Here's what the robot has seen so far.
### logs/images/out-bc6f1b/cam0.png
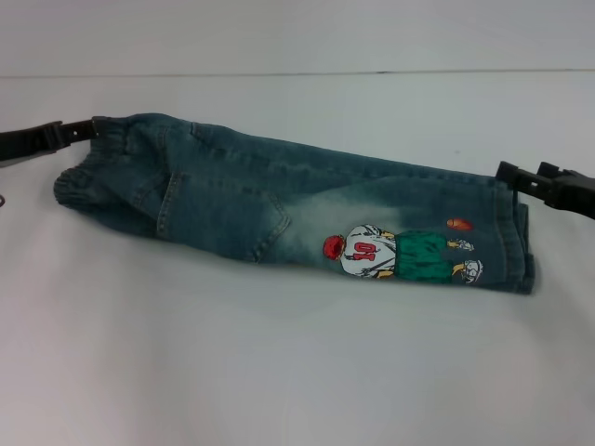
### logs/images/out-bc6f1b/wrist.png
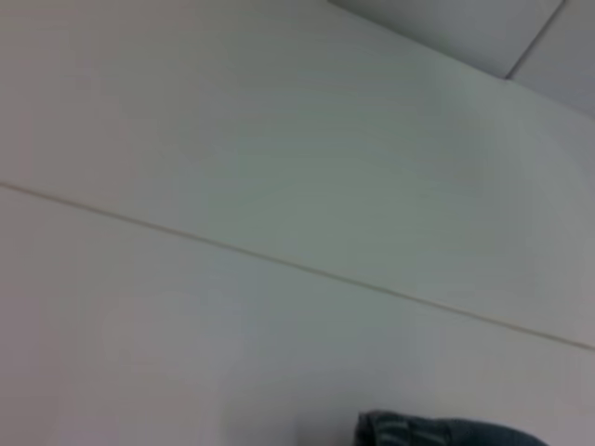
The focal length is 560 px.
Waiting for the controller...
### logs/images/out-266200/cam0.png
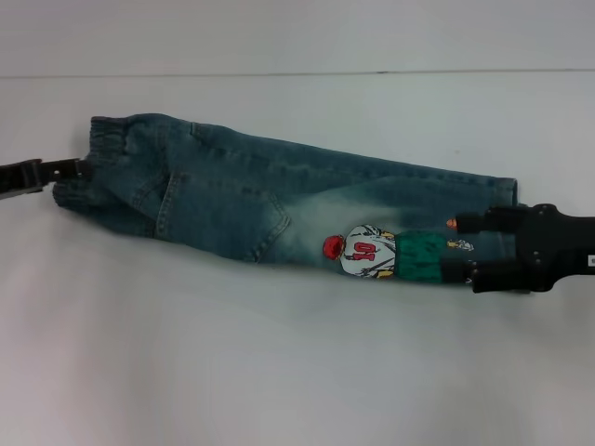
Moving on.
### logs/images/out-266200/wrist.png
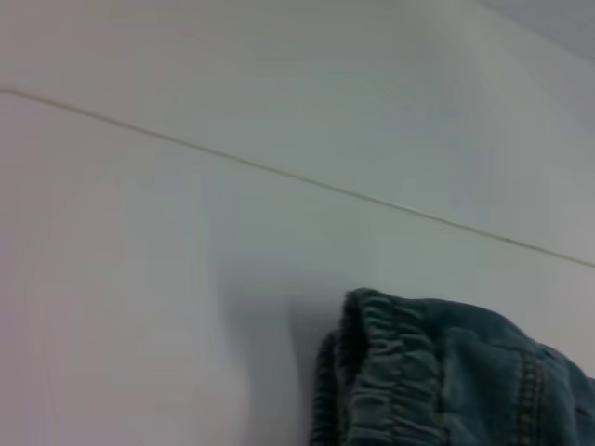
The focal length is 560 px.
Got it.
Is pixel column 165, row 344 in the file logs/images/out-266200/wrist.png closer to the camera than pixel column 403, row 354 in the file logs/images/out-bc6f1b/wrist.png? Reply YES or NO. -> YES
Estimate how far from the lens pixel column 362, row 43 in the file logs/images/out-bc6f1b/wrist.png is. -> roughly 0.736m
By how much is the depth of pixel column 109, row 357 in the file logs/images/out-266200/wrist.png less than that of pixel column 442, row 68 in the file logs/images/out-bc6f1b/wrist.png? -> 0.588m
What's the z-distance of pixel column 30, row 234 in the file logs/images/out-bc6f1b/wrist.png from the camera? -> roughly 0.277m
